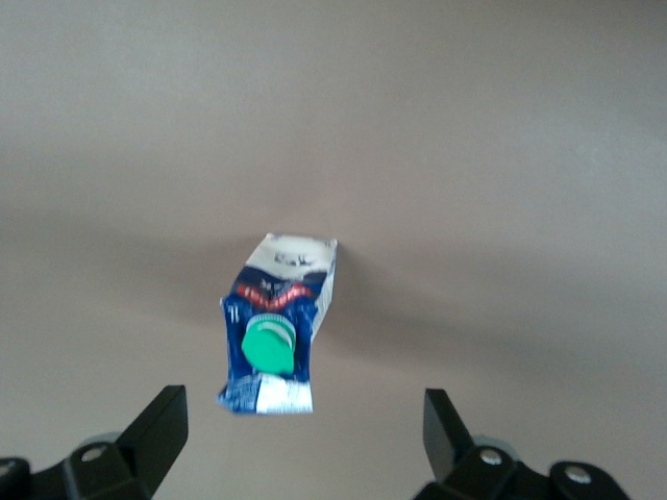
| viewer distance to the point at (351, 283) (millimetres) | 436 |
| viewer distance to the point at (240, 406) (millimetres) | 257 |
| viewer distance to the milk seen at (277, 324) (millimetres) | 248 |
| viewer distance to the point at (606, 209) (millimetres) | 403 |
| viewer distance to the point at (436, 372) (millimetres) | 457 |
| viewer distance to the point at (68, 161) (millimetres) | 418 |
